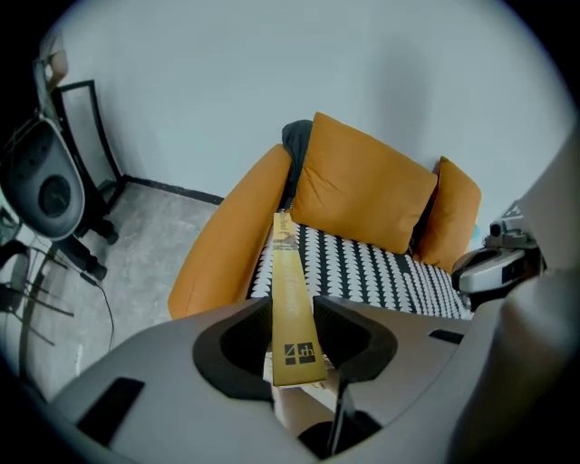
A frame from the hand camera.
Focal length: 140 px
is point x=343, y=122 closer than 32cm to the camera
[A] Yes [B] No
B
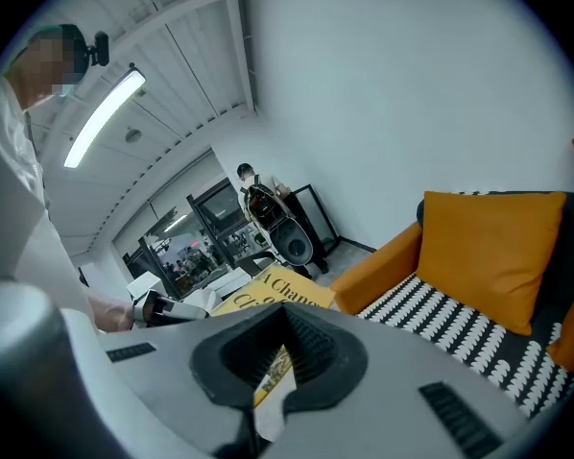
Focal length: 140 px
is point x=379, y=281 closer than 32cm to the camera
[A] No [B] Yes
A
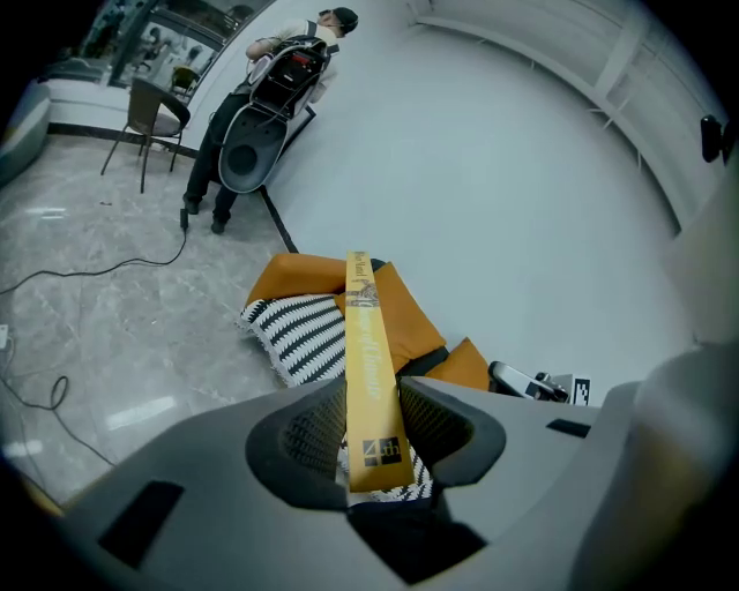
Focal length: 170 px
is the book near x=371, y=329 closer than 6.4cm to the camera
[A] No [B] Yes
A
